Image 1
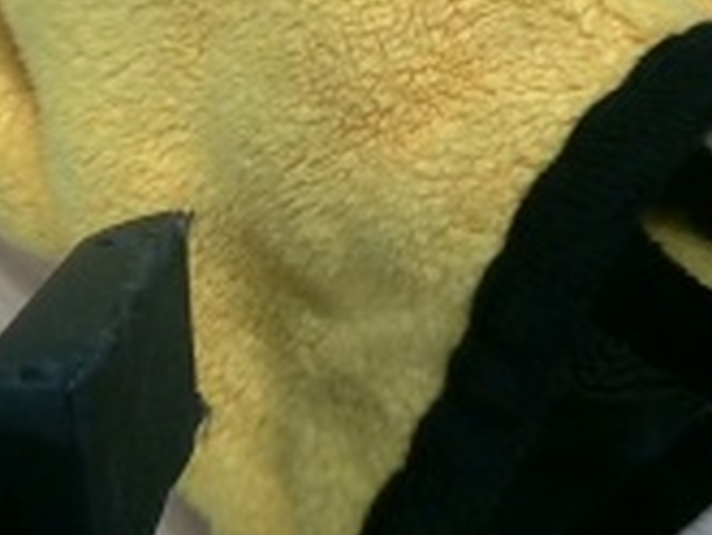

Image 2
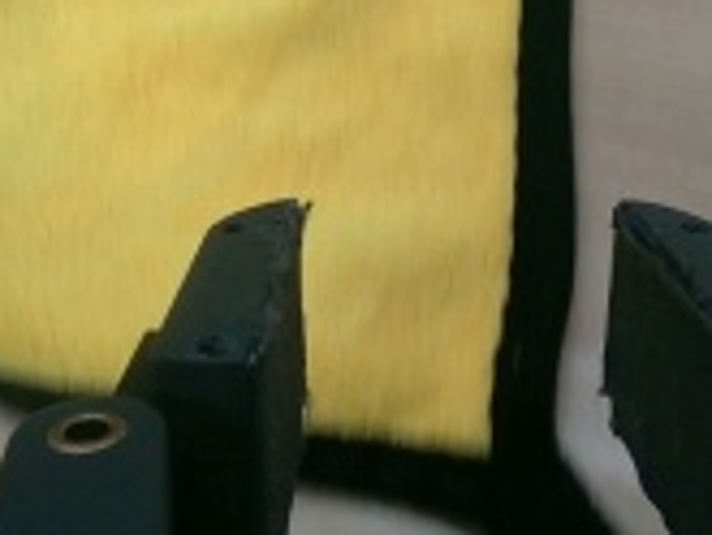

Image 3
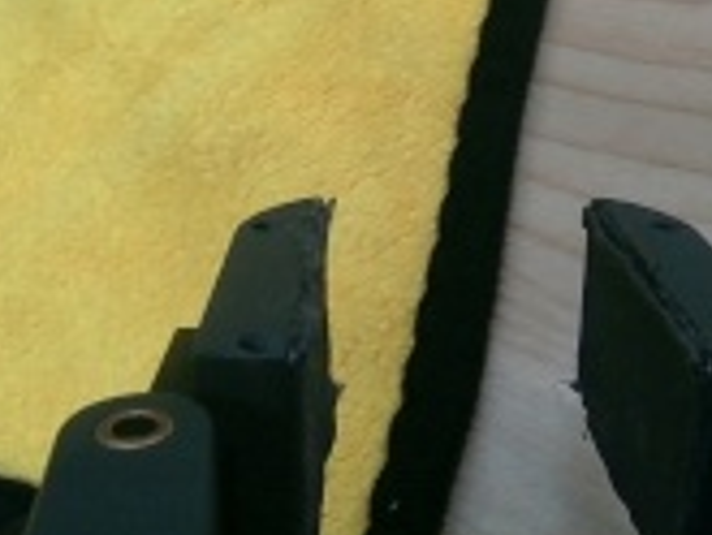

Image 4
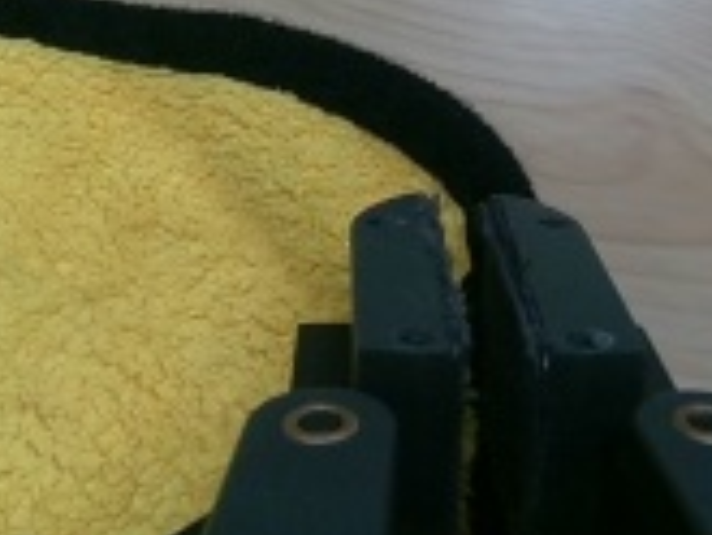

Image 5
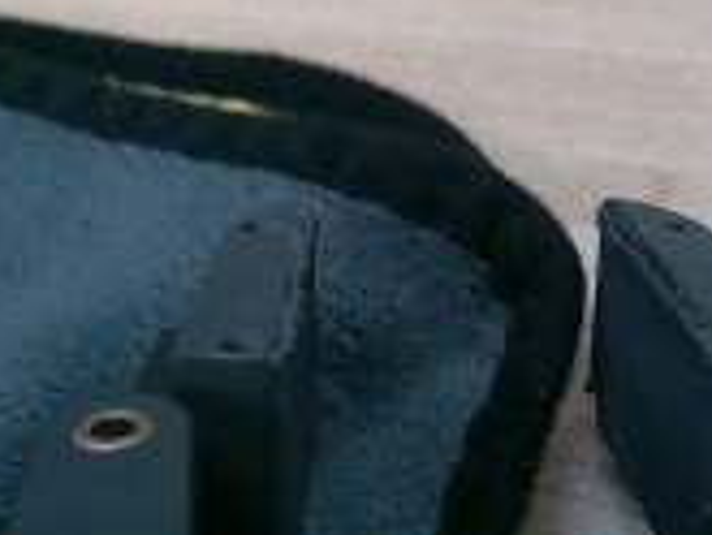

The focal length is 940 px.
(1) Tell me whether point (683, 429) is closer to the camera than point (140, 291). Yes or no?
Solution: Yes
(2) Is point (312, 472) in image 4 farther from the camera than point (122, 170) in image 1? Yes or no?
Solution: No
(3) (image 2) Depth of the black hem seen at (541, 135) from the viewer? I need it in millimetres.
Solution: 172 millimetres
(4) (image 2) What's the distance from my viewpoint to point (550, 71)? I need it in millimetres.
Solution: 179 millimetres
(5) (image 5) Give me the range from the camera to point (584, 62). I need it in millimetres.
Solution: 136 millimetres
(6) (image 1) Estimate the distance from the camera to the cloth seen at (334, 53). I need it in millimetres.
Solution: 102 millimetres
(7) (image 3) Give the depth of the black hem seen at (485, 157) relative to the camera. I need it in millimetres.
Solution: 150 millimetres
